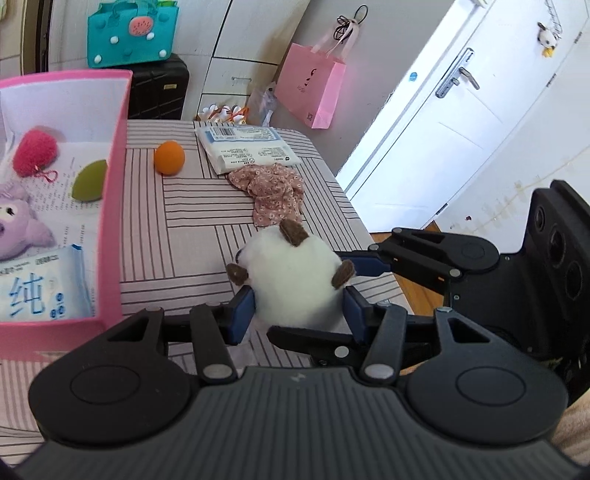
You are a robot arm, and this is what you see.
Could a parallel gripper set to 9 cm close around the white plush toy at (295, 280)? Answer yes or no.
Yes.
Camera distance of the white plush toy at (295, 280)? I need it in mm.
150
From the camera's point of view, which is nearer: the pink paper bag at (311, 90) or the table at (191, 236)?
table
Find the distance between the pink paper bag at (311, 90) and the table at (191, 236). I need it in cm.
82.0
